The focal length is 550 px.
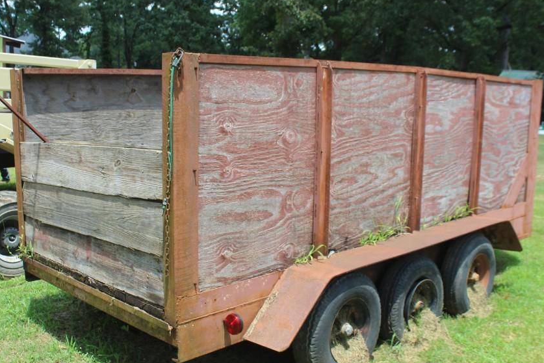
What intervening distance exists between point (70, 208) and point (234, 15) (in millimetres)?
38815

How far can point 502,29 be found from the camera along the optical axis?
108 ft

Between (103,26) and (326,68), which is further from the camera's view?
(103,26)

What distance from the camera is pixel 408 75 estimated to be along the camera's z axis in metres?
4.34

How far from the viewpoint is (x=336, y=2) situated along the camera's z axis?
108 ft

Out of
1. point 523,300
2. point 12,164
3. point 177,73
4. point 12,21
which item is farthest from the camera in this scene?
point 12,21

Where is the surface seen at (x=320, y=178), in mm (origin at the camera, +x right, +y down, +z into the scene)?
(314, -19, 3598)

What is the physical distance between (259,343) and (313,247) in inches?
32.1

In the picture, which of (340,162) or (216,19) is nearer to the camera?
(340,162)

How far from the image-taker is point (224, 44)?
41295 mm

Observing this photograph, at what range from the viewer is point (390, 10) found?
31.2 meters

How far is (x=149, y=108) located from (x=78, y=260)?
1271 millimetres

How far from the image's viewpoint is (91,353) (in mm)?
3828

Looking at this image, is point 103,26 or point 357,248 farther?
point 103,26

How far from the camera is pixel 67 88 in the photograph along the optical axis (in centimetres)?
420

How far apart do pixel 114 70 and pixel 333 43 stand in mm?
32278

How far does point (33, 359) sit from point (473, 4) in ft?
101

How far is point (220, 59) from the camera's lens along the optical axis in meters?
2.90

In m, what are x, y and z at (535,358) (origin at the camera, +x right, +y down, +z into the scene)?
(1.99, 1.33, 4.20)

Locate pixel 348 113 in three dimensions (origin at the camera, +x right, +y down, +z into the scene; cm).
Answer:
(53, -47, 382)

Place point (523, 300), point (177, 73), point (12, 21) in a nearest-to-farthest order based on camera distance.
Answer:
1. point (177, 73)
2. point (523, 300)
3. point (12, 21)

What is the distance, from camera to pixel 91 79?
4.21m

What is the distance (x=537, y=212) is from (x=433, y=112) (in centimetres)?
622
